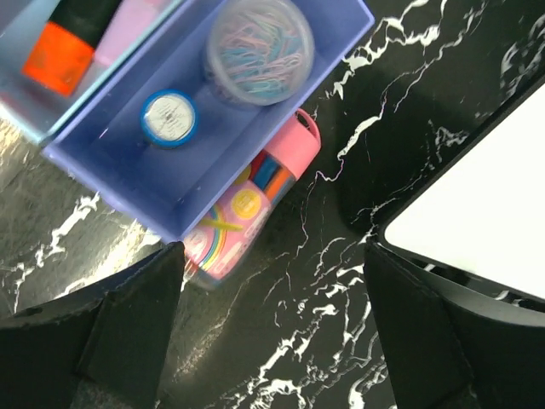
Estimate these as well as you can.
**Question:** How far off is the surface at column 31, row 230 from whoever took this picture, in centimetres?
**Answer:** That's 22 centimetres.

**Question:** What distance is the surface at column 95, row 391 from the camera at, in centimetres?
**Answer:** Depth: 8 centimetres.

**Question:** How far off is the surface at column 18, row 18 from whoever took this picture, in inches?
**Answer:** It's roughly 8 inches from the lens.

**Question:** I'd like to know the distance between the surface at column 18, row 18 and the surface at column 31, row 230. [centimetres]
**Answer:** About 13 centimetres apart.

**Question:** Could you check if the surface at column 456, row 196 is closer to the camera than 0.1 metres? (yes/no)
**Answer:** No

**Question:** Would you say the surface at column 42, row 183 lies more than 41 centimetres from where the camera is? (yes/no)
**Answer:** No

